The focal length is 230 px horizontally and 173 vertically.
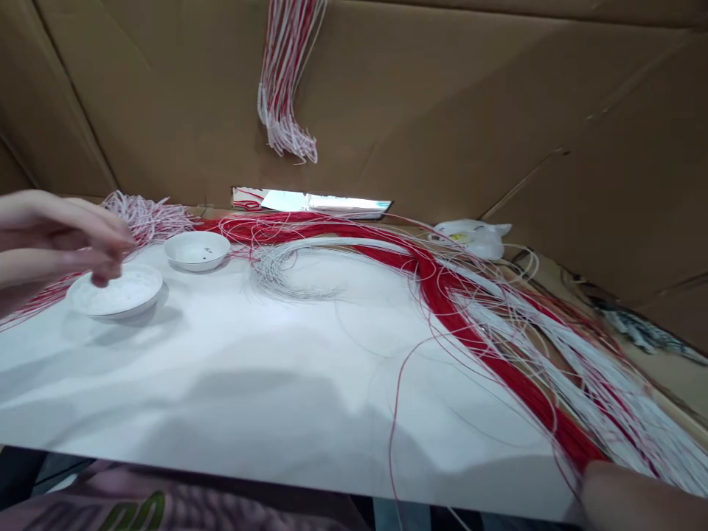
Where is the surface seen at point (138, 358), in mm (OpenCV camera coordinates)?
(-251, 154, 213)

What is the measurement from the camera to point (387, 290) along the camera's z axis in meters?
0.48

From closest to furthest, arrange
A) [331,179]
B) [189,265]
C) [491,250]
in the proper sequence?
[189,265]
[331,179]
[491,250]

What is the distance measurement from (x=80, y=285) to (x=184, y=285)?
14.3 centimetres

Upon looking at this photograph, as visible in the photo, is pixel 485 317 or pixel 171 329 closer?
pixel 171 329

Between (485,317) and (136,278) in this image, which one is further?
(485,317)

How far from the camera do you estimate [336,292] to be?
0.42m

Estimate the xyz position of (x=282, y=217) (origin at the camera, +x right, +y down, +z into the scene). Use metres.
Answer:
(-0.171, -0.161, 0.565)

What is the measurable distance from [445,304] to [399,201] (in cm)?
34.4

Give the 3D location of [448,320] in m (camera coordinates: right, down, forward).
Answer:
(0.139, 0.117, 0.459)

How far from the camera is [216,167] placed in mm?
450

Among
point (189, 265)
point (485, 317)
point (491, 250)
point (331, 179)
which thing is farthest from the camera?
point (491, 250)

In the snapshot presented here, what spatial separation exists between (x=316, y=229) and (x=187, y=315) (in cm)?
38.9

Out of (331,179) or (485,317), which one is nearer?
(485,317)

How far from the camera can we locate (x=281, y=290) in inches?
14.97

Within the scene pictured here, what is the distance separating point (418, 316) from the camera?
0.45 meters

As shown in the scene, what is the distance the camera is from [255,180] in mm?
500

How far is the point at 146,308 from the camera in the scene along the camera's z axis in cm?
26.3

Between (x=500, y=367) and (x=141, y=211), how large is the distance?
2.176ft

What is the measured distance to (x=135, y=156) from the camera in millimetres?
376

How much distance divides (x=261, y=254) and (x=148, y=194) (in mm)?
390

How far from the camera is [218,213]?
51.7 centimetres

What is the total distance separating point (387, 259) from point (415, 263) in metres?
0.05
